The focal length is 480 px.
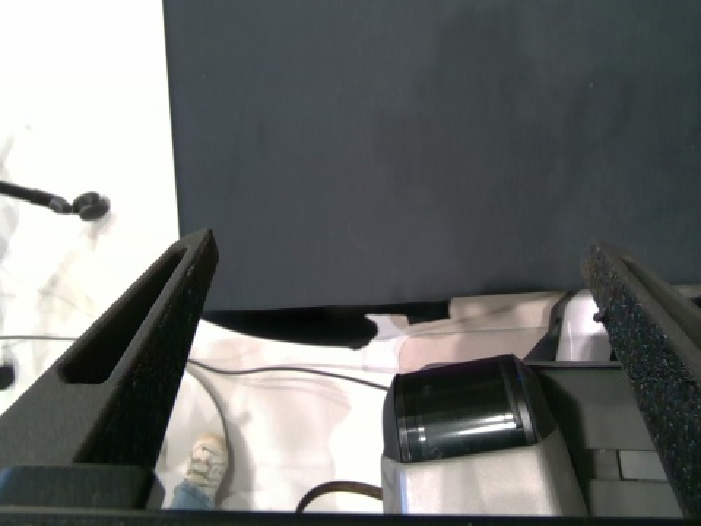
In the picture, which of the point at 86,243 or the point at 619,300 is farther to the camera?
the point at 86,243

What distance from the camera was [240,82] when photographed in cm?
41.5

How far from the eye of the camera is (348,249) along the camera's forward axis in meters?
0.387

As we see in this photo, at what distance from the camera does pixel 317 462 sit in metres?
1.217

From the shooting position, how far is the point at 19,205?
154.0 centimetres

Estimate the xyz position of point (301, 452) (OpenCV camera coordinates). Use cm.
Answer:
(-12.7, 49.2, 123.1)

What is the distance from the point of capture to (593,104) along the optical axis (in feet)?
1.078

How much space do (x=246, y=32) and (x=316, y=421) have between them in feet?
3.303

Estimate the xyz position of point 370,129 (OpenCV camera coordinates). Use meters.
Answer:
(0.016, -0.107, 0.380)

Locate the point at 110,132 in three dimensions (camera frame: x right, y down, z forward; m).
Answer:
(-0.712, -0.388, 1.413)

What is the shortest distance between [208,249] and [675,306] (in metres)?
0.107

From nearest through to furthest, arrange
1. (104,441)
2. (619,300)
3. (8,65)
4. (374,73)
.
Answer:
(104,441)
(619,300)
(374,73)
(8,65)

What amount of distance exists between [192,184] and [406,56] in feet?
0.714

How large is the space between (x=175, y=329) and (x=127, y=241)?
1.447 metres

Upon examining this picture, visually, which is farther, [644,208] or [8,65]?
[8,65]

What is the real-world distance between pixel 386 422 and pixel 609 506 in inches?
7.66

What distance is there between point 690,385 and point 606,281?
3.6cm

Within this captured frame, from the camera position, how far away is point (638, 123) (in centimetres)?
32.0

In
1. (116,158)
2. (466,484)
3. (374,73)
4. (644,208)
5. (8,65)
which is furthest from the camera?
(8,65)

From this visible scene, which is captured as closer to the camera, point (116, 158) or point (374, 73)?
point (374, 73)

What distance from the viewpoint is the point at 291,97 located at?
1.313ft

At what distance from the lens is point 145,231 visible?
138.4cm

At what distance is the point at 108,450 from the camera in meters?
0.074
